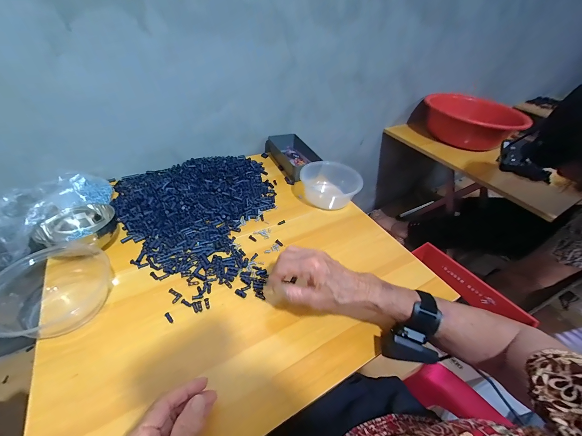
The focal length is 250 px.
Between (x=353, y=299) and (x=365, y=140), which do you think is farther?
(x=365, y=140)

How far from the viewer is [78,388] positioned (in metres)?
0.290

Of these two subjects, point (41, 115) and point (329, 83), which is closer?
point (41, 115)

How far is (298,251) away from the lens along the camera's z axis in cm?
36.1

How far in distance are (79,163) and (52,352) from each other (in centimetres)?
42.9

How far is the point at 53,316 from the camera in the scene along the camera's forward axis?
0.351 metres

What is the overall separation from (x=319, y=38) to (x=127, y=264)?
68.8 cm

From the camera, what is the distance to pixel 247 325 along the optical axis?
0.372 m

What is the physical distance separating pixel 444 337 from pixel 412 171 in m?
1.344

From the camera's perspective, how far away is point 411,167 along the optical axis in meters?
1.475

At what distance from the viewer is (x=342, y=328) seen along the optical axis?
1.242ft

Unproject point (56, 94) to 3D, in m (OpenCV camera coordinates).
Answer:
(-0.485, -0.256, 0.522)

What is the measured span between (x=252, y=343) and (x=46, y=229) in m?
0.370

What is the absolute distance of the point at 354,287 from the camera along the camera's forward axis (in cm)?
32.8

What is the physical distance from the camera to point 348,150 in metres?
0.971

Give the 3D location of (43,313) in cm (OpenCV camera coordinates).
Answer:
(-34.6, 13.3, 35.2)

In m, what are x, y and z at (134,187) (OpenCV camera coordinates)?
(-0.356, -0.070, 0.575)

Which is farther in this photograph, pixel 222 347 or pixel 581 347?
pixel 581 347

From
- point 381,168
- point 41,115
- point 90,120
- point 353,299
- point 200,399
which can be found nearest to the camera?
point 200,399

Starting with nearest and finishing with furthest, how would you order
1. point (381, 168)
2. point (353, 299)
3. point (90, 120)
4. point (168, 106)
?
point (353, 299), point (90, 120), point (168, 106), point (381, 168)

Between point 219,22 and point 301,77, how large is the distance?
0.799 ft

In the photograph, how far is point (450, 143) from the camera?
94.3 centimetres

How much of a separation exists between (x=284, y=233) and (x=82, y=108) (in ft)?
1.723
